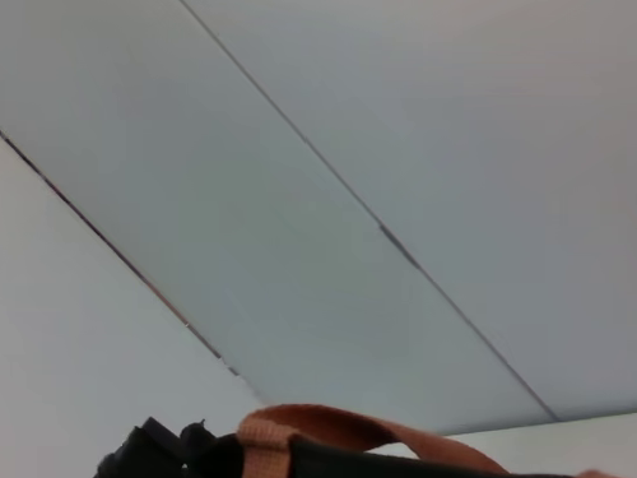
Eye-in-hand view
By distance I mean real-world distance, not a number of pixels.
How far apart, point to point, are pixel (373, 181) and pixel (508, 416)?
25.8 cm
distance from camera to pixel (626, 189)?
46.7 cm
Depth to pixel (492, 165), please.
51.0 cm
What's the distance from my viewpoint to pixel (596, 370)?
58.4 cm
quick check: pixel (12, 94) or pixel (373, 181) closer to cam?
Pixel (373, 181)
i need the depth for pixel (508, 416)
68.4 cm
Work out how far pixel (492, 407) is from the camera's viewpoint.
69.0 cm
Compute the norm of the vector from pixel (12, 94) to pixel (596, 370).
64.2 cm
